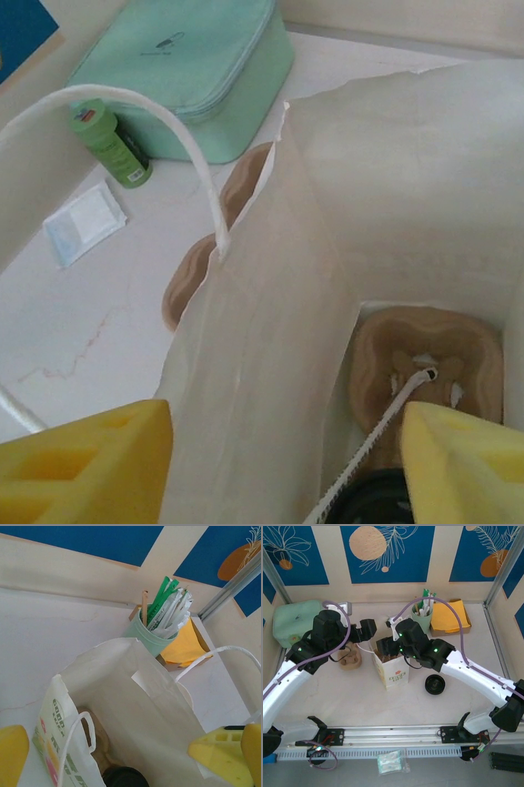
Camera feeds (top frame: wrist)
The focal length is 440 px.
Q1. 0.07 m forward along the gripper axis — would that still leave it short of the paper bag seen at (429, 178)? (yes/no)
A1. yes

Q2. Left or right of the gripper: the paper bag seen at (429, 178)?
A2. The answer is right.

